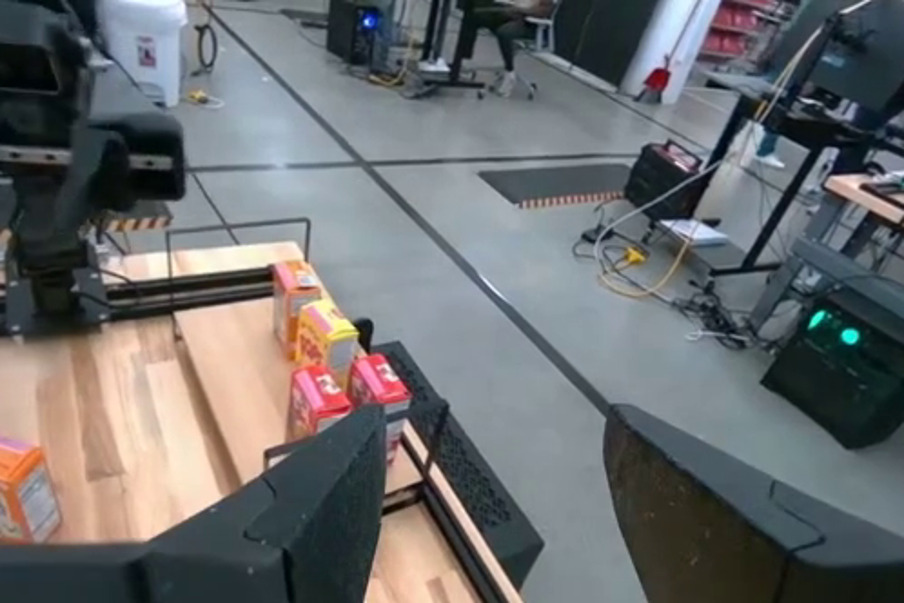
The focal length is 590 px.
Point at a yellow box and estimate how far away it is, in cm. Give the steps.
Position in the image: (329, 336)
Edges: (298, 334), (356, 349)
Size in pixels = √((356 - 298)² + (349 - 334)²) = 60 px
Actual size ≈ 7.9 cm
Depth = focal length × actual size / size in pixels = 590 × 7.9 / 60 = 77.7 cm
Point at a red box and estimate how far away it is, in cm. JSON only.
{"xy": [320, 405], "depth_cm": 61.5}
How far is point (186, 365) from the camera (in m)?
0.841
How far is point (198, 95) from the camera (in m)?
3.818
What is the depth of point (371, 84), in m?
4.830
